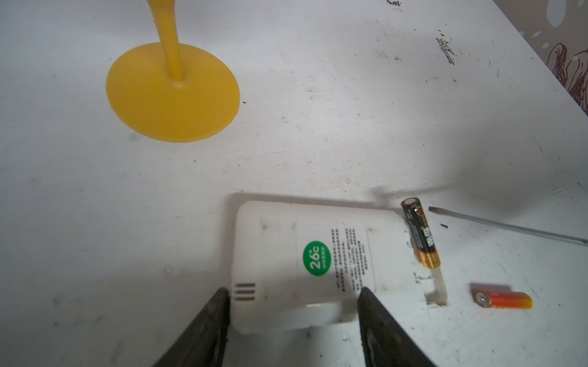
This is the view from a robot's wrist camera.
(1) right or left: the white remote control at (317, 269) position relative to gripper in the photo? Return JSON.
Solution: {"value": "right"}
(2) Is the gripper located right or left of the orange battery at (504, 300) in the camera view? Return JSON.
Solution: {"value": "left"}
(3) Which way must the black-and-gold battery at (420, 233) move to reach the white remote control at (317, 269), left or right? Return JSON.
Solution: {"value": "left"}
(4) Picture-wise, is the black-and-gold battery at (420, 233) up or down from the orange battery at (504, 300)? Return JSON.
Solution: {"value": "up"}
